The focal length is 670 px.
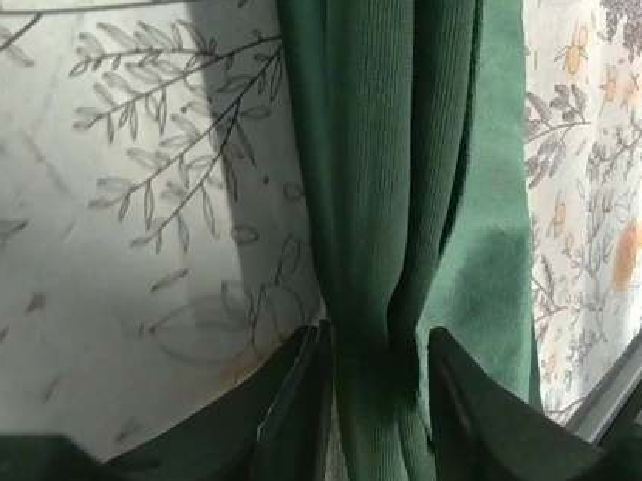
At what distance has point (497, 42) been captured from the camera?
183 millimetres

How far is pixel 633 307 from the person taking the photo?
374 mm

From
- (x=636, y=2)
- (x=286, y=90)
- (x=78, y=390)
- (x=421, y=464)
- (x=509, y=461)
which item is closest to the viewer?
(x=509, y=461)

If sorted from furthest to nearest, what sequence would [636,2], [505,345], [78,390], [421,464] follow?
[636,2] → [505,345] → [421,464] → [78,390]

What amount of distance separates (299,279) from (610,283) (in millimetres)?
238

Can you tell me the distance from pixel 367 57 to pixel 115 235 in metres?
0.057

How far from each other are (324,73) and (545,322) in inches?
7.03

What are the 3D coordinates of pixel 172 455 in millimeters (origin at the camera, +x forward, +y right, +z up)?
(78, -17, -25)

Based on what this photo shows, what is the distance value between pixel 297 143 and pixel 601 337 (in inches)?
10.09

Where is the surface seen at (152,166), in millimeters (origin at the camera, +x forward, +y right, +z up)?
(117, -29, 13)

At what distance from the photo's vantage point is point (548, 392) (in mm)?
289

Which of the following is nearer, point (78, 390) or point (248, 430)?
point (248, 430)

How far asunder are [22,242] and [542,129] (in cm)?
18.5

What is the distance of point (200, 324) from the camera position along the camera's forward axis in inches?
5.17

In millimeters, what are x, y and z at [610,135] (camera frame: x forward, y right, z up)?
(291, 131, 48)

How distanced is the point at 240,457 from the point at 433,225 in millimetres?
87

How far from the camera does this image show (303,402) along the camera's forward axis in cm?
10.6

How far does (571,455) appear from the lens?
0.073 m

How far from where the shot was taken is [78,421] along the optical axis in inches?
4.53

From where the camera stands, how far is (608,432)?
36.6 centimetres

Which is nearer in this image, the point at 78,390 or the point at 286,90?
the point at 78,390

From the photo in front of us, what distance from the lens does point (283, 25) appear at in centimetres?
13.2

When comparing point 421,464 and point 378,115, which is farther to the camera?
point 421,464
